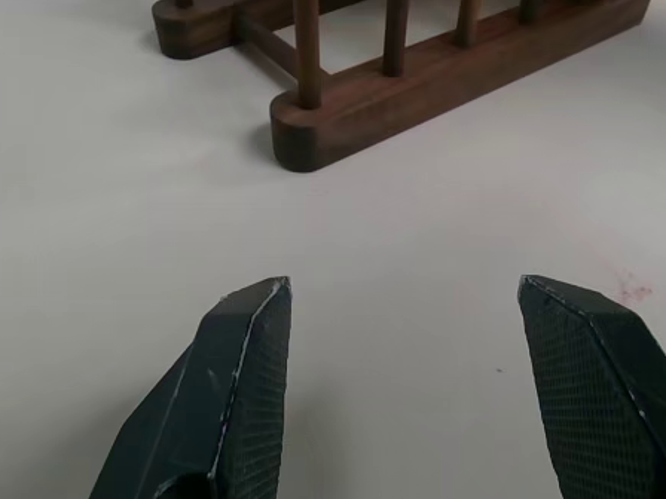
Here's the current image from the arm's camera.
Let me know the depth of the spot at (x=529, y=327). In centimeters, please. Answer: 10.2
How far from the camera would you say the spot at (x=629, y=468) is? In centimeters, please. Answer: 6.4
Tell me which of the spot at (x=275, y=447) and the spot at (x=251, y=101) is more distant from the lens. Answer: spot at (x=251, y=101)
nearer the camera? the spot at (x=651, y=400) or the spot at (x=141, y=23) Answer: spot at (x=651, y=400)
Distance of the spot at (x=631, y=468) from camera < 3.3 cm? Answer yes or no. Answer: No
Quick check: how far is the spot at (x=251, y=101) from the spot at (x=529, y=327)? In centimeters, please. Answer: 16.3
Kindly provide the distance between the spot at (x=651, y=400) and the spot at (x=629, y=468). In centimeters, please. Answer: 0.8
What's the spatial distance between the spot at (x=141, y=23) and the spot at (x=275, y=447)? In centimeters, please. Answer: 24.8
